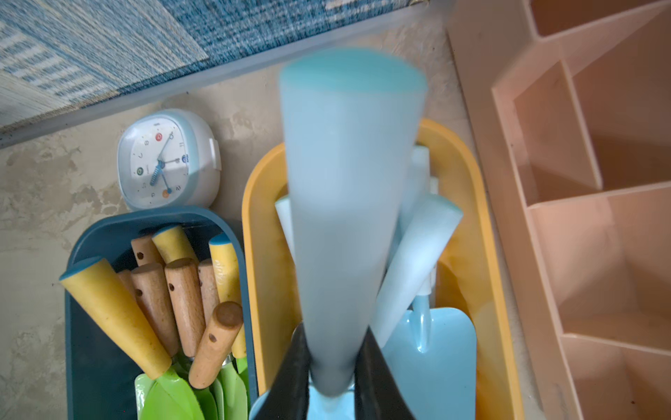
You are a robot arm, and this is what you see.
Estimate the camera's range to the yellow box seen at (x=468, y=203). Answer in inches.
6.2 inches

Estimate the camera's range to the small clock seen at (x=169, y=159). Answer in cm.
23.3 centimetres

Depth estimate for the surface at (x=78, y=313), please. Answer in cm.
20.8 centimetres

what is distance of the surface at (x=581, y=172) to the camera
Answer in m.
0.145 metres

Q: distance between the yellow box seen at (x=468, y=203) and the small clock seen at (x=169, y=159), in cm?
26.6 centimetres

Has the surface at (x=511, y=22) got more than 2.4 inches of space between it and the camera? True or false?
True

